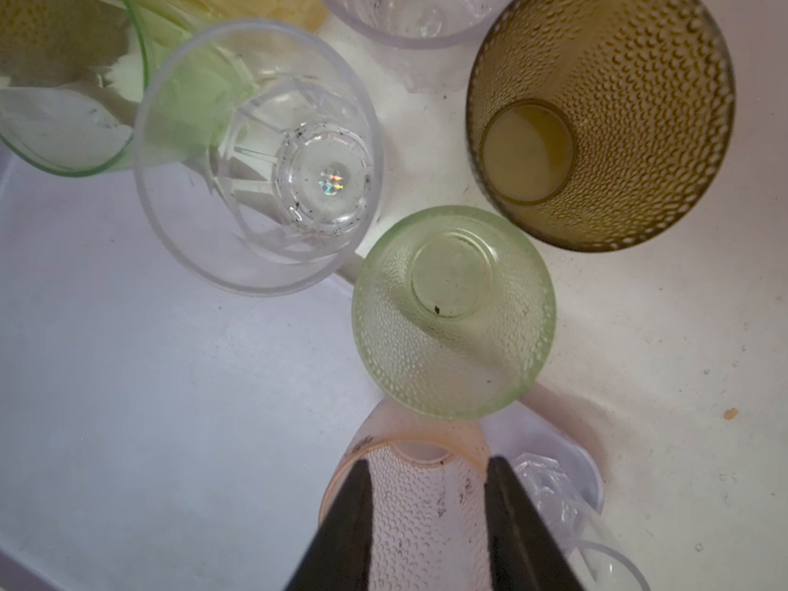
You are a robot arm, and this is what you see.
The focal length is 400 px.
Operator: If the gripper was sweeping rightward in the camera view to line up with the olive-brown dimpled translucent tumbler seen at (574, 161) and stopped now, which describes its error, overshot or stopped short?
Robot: stopped short
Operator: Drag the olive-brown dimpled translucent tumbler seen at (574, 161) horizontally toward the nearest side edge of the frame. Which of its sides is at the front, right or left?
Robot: right
